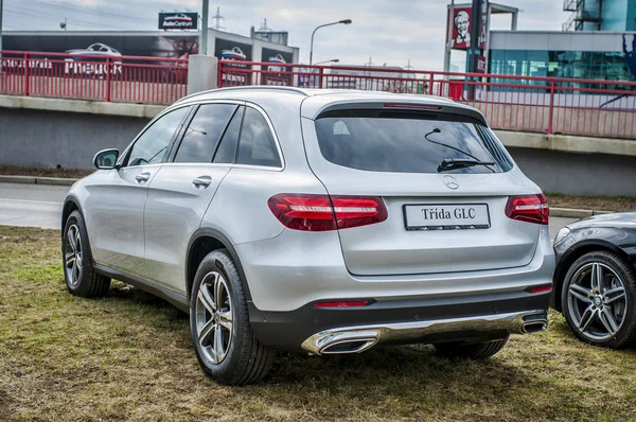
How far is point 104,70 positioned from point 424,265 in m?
18.7

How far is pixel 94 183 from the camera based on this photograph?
6621 mm

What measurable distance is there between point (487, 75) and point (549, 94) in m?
1.41

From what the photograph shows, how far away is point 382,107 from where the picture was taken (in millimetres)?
4609

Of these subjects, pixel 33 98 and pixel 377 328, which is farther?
pixel 33 98

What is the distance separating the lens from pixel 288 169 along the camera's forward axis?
437 cm

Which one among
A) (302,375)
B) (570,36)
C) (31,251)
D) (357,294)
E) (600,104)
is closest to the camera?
(357,294)

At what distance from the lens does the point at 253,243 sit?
14.0ft

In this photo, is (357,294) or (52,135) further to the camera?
(52,135)

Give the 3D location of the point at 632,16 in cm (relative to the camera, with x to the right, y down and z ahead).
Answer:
(2164, -1339, 5919)

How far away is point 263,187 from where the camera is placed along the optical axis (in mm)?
4367

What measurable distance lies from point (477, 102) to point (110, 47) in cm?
3962

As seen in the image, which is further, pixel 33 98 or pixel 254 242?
pixel 33 98

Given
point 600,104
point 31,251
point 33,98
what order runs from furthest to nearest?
point 33,98 > point 600,104 > point 31,251

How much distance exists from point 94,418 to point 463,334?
1.88 meters

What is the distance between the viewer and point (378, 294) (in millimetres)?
4148

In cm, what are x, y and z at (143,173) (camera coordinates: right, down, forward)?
(-119, -26, 586)

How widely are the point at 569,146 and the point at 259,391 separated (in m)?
15.4

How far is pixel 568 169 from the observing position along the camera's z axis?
1938 centimetres

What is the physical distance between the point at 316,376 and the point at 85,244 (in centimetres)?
267

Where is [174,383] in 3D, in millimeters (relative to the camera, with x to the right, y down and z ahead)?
(-778, 933, 4656)

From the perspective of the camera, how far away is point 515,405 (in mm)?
4457

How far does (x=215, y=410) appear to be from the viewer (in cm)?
420
